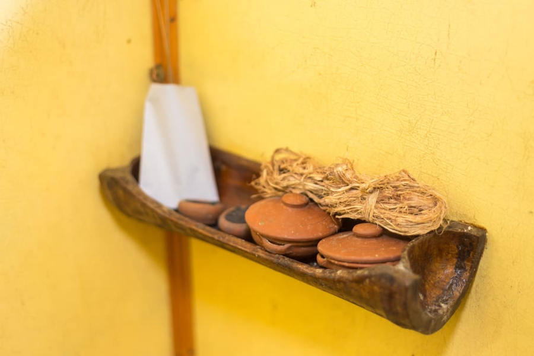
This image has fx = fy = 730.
- Which item takes up more length in the real world, the white paper or the shallow clay bowl at [201, 210]? Tell me briefly.
- In real life, the white paper.
- longest dimension the clay pot with lid at [290, 225]
I need it in centimeters. Tell me briefly.
- About 11.7 cm, I think.
- Looking at the white paper, how wide is it? I need it in centimeters. Tell me briefly.
- About 10.1 cm, judging by the image.
- Tell me how far it is between the clay pot with lid at [290, 225] and the carved wooden tray at [366, 288]. I need it in centimeters. Tell me briefly.
- About 14.5 cm apart.
- Need the farther of the clay pot with lid at [290, 225] and the white paper from the camera. Tell me briefly.
- The farther one is the white paper.
